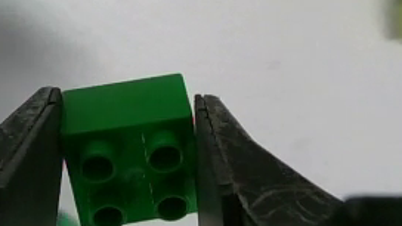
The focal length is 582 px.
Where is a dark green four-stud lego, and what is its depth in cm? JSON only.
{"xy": [129, 151], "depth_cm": 13.2}
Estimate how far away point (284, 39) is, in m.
0.267
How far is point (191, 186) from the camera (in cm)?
13.9
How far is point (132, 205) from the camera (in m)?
0.139
